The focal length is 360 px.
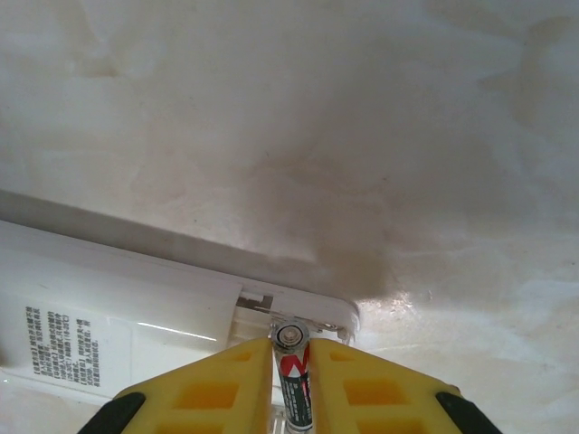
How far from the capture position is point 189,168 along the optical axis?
0.314 ft

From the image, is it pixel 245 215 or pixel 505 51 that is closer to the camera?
pixel 505 51

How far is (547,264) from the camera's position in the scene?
93 mm

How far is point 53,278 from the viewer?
3.76 inches

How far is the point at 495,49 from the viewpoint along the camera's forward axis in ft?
0.250

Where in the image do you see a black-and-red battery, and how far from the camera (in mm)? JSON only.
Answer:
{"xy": [296, 384], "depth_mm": 96}

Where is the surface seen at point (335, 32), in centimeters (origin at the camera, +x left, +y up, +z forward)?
(-1.0, 4.2, 7.9)

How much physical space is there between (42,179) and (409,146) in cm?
10.3

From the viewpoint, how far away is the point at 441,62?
0.079m

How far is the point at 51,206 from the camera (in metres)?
0.106

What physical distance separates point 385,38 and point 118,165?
0.076m

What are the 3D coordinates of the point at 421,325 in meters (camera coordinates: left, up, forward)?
(-0.039, -0.031, 0.105)

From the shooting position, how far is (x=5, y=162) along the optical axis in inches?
4.03

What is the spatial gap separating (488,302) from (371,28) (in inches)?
3.09

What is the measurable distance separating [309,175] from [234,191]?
0.021m

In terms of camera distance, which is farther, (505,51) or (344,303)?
(344,303)

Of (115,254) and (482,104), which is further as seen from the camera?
(115,254)

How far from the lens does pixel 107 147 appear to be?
3.80 inches
